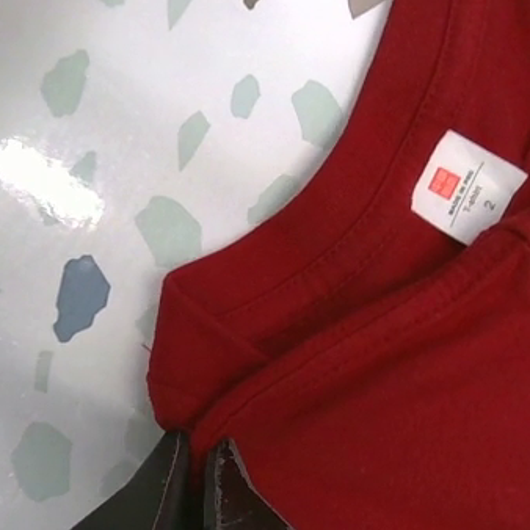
For the small white rectangular label to reach the red cloth at pixel (499, 406), which vertical direction in the image does it need to move?

Down

For grasp planning: is the width of the small white rectangular label less than 0.06 m?

Yep

Which side of the image should the small white rectangular label move toward to become horizontally centred?

Left

